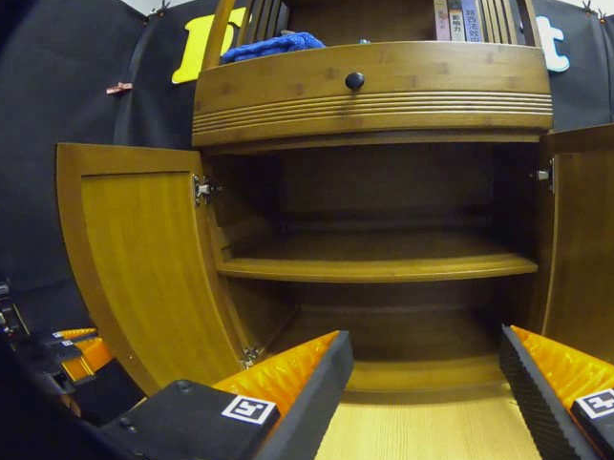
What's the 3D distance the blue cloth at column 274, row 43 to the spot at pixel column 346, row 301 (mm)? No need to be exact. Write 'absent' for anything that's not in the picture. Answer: 778
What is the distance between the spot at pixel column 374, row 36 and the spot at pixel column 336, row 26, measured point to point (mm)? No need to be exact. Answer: 130
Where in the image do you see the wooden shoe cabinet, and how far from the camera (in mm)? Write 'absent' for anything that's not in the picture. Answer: column 380, row 96, 375 mm
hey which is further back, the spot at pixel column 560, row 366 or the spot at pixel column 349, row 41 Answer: spot at pixel column 349, row 41
